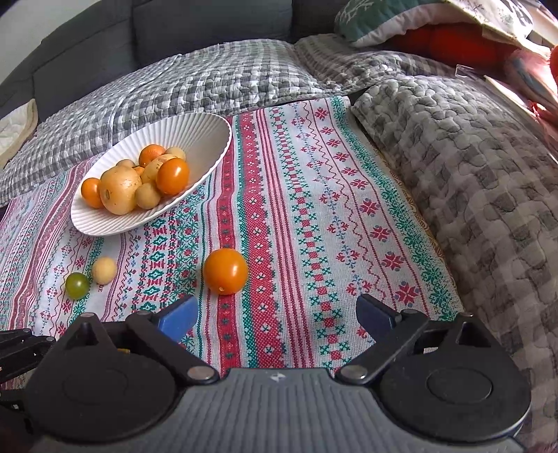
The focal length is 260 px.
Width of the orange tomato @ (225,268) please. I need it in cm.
about 3.2 centimetres
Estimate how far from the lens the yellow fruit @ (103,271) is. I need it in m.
about 0.199 metres
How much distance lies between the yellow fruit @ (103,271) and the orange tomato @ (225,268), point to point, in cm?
about 12.7 centimetres
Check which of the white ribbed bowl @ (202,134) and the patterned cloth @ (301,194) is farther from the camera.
the white ribbed bowl
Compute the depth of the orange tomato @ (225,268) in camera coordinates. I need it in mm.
about 174 millimetres
